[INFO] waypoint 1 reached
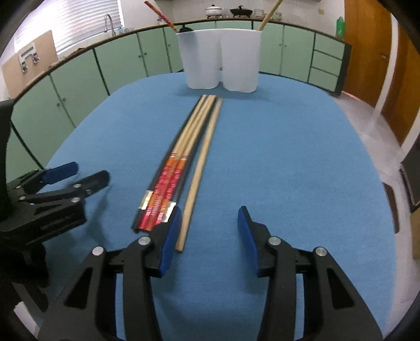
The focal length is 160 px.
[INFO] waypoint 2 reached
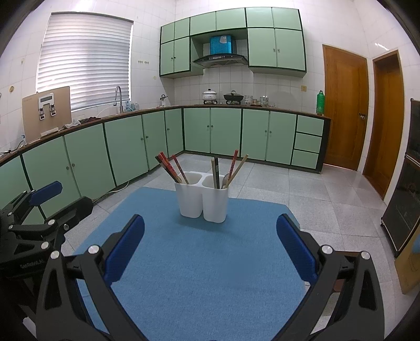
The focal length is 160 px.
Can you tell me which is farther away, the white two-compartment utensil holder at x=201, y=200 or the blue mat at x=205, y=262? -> the white two-compartment utensil holder
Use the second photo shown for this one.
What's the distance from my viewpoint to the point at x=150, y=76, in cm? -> approximately 219.1 cm
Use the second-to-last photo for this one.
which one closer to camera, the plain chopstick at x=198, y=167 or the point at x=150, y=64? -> the plain chopstick at x=198, y=167
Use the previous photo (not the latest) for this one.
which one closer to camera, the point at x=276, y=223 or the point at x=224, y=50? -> the point at x=276, y=223
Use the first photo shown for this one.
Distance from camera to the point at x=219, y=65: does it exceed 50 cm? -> nope
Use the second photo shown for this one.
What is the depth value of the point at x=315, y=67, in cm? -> approximately 169.4 cm
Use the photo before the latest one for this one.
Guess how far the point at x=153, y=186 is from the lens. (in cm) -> approximately 14.7 cm
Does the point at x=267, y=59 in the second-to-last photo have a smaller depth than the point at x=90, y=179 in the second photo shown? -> nope
